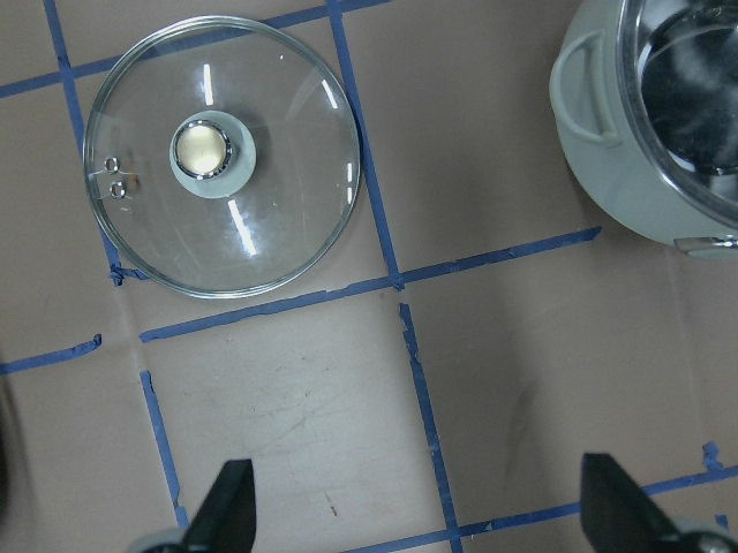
[request] What's the camera's distance to the spot at pixel (477, 434)?
[reply] Estimated at 47.9 centimetres.
[request] Along the viewing direction, how far away is the spot at pixel (664, 43)?
[reply] 41.2 centimetres.
[request] What is the distance between the camera and the spot at pixel (661, 426)?
[reply] It's 47.5 centimetres away.
